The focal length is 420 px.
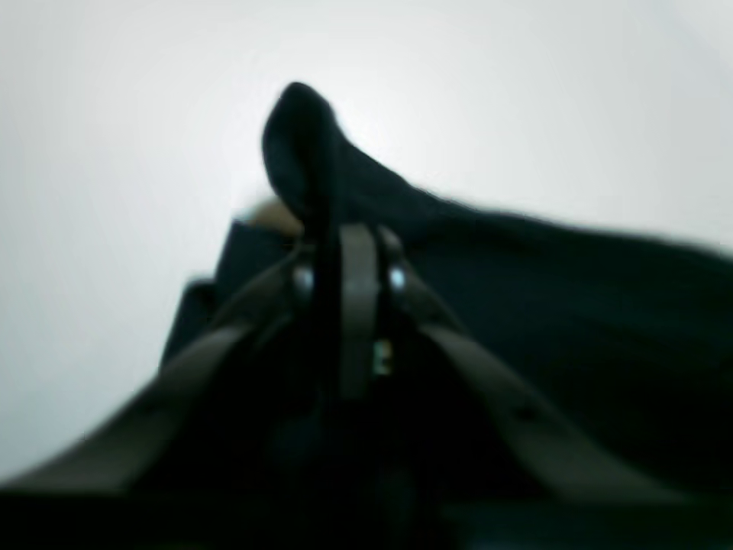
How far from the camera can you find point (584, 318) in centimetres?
16.6

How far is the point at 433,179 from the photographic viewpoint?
0.17 m

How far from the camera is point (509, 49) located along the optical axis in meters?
0.19

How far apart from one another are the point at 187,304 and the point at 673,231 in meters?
0.20

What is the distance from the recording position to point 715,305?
178mm

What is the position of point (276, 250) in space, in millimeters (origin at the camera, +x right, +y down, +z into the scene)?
(-32, -8, 143)

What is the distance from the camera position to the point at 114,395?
0.414ft

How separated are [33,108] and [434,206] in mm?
148

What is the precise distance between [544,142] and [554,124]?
10mm

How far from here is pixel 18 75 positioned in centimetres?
14.0

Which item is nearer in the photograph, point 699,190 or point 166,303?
point 166,303

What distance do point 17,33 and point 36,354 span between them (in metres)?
0.12

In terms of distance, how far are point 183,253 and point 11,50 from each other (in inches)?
3.93

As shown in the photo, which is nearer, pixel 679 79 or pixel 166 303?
pixel 166 303

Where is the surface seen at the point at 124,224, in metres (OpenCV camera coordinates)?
(-0.084, -0.017, 0.137)

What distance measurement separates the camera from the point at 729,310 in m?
0.18

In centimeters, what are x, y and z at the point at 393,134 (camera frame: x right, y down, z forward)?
(1.0, -5.5, 16.5)

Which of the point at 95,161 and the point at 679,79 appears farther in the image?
the point at 679,79

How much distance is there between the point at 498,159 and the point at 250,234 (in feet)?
0.34

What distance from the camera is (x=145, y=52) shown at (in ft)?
0.50

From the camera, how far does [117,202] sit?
13.8 centimetres
